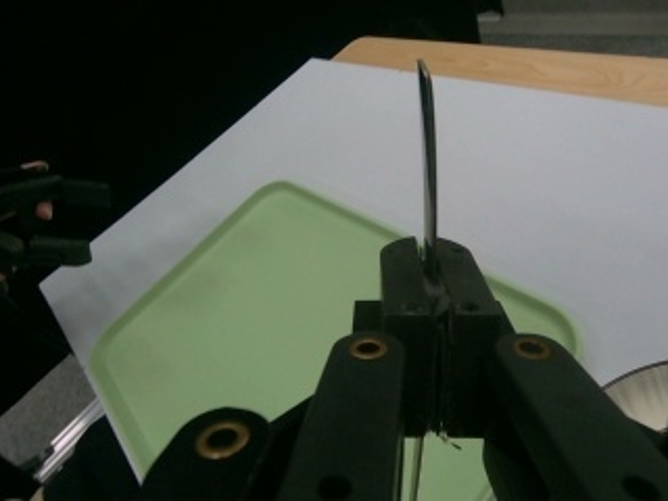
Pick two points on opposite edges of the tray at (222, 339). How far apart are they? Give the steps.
Actual span ≈ 27.3 cm
Edge pixels: (121, 441), (363, 218)
Span in the image = √((363 - 121)² + (441 - 218)²) = 329 px
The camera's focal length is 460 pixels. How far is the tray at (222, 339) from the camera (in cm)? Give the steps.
Depth = focal length × actual span / span in the image = 460 × 27.3 / 329 = 38.2 cm
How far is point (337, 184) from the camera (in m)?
0.485
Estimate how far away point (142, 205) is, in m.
0.606
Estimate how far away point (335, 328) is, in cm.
36.5
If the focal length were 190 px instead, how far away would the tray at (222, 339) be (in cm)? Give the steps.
Depth = focal length × actual span / span in the image = 190 × 27.3 / 329 = 15.8 cm
